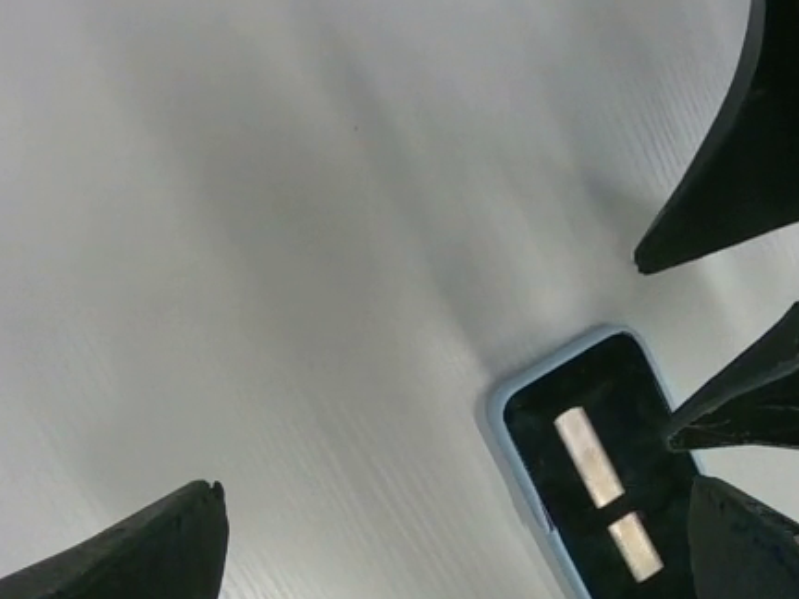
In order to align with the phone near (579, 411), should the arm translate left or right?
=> right
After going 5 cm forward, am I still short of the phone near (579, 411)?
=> yes
